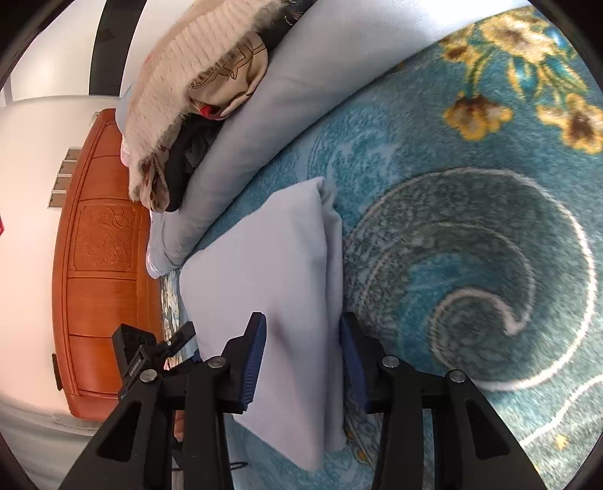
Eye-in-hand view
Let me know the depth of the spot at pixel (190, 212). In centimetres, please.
28.2cm from the camera.
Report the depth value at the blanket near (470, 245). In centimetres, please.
Close to 7.3cm.
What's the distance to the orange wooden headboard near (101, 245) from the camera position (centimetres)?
It's 78.4cm away.
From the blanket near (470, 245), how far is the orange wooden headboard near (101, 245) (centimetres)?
About 122.6cm apart.
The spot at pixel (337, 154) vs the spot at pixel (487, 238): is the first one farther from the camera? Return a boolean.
true
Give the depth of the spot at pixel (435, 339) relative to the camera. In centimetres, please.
Its depth is about 8.2cm.
